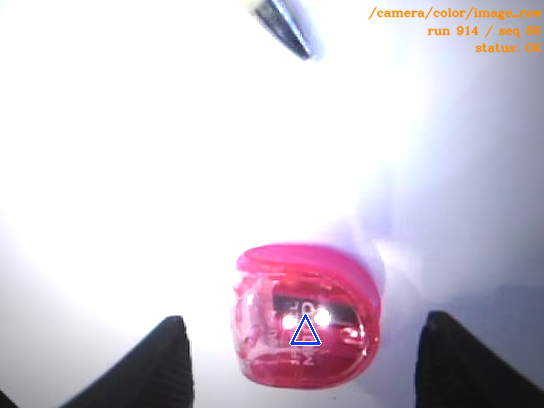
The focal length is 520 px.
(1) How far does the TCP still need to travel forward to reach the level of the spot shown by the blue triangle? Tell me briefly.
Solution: Roughly 0.014 m.
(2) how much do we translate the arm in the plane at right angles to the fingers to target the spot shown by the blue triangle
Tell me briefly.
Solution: Jog 0.002 m right and 0.010 m down.
